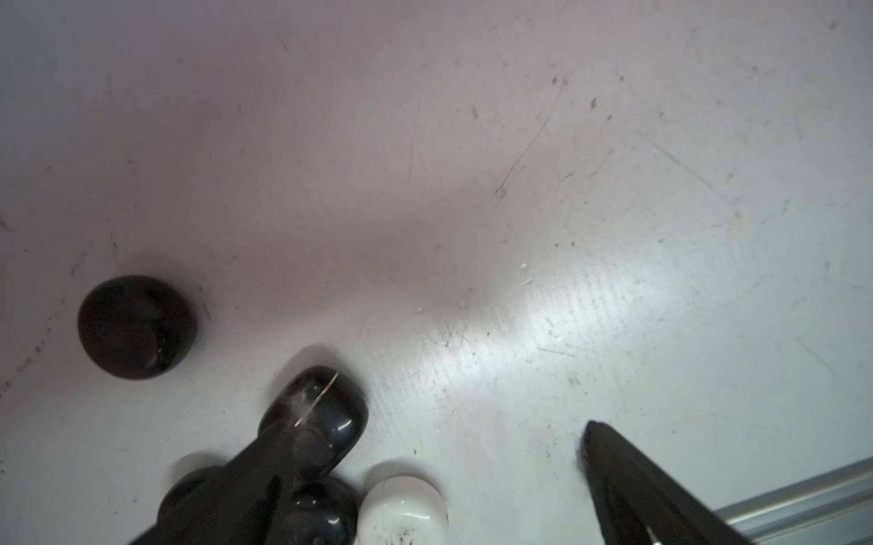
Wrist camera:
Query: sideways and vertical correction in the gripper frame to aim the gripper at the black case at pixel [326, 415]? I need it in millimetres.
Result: Left 54 mm, down 37 mm.
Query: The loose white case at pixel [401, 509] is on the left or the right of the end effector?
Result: Left.
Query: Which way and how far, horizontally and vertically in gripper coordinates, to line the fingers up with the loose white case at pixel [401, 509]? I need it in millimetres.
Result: Left 19 mm, down 85 mm.
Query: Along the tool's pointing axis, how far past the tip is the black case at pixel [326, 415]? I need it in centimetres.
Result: 3.9 cm.
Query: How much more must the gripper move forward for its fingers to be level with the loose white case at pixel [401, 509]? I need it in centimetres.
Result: 2.4 cm.
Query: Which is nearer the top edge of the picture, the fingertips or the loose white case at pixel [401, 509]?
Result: The fingertips.
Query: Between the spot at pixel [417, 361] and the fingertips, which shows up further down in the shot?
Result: The fingertips.
